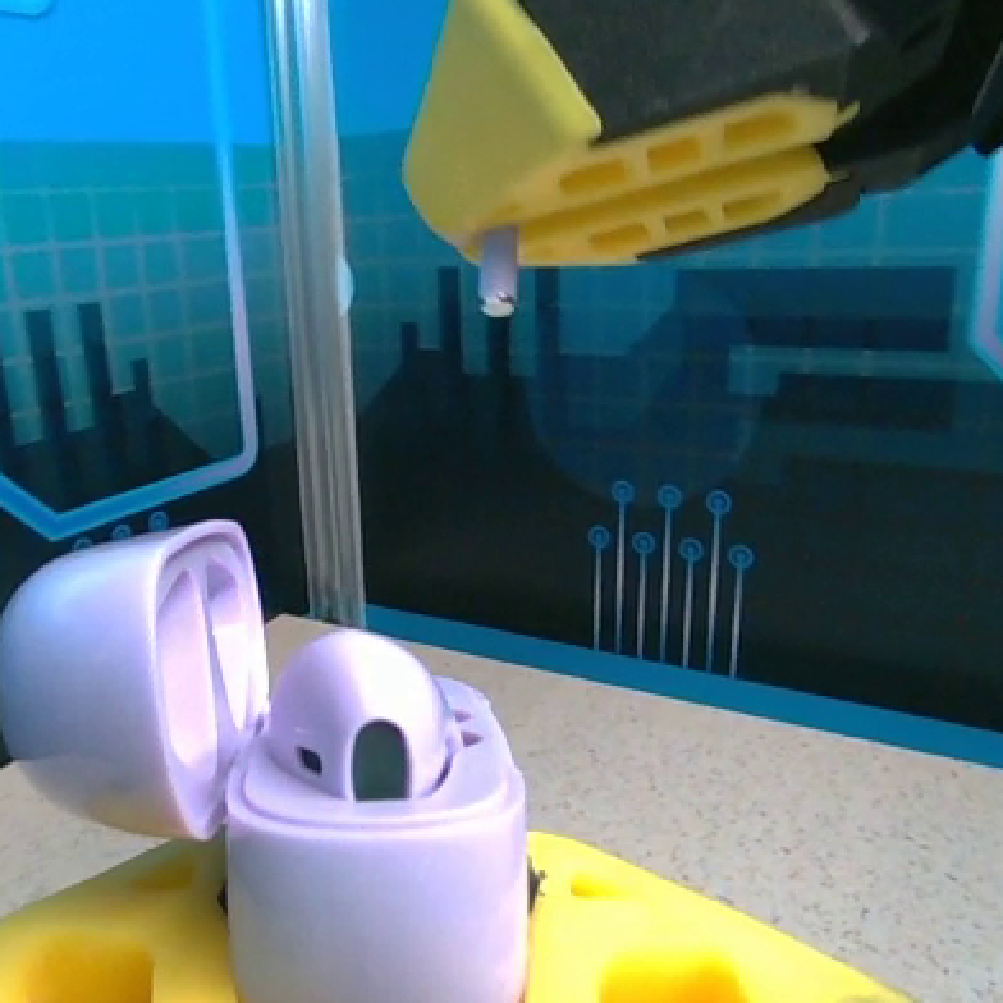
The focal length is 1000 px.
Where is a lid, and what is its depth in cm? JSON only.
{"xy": [129, 661], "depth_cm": 6.4}
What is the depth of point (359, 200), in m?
0.827
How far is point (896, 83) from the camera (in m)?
0.136
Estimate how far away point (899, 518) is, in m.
0.658
